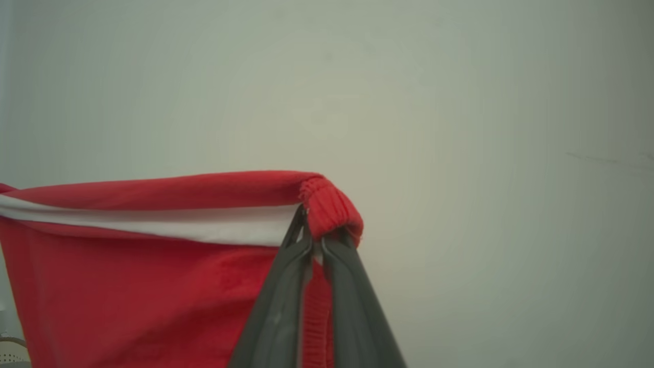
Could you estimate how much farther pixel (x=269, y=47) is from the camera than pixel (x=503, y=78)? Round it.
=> about 6 cm
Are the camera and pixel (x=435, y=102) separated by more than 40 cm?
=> no
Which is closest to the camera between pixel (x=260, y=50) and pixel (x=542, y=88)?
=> pixel (x=542, y=88)
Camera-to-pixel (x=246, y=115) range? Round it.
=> about 35 cm
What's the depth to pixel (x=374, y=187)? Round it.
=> about 32 cm
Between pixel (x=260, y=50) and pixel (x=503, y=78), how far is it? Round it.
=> about 31 cm
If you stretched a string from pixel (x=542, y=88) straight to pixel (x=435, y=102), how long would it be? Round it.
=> about 12 cm
